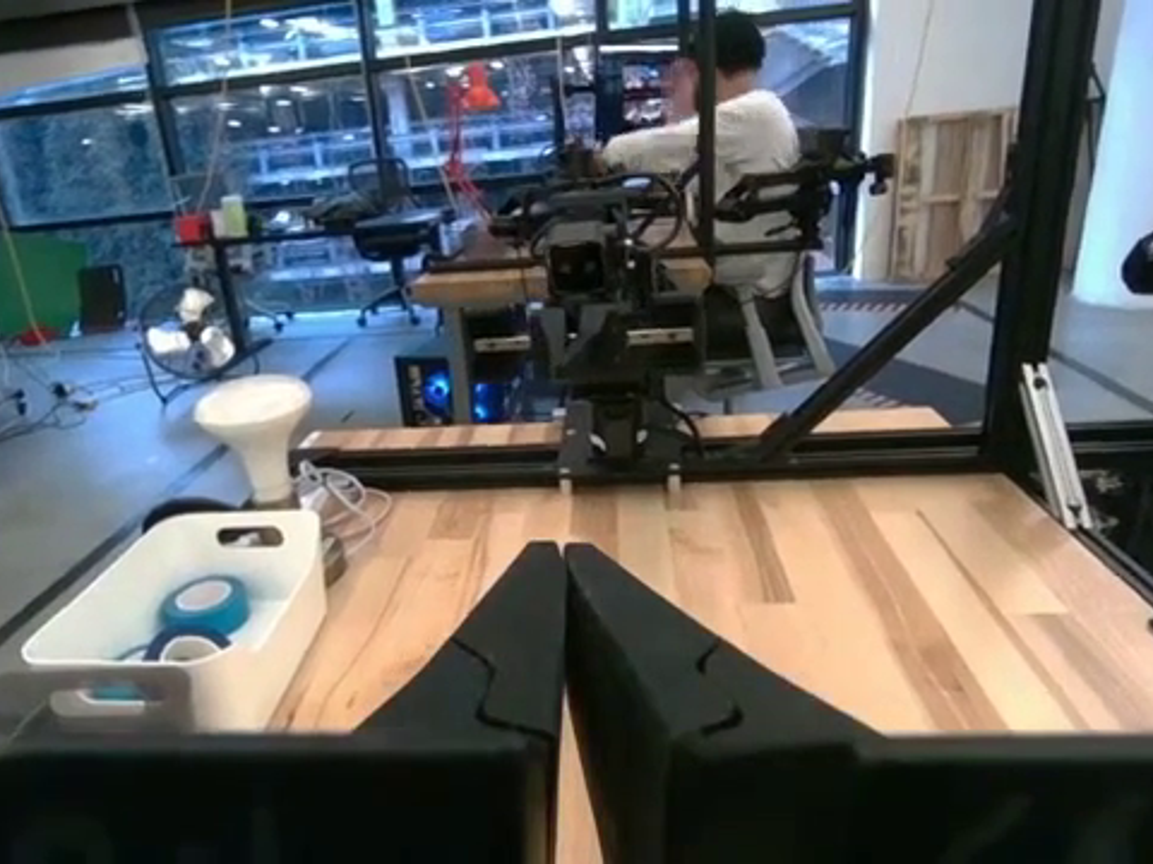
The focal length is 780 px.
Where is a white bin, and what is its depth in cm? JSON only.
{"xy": [106, 622], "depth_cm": 54.5}
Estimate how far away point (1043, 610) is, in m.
0.535
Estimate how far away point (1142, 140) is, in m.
3.176
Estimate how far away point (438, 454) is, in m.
0.866
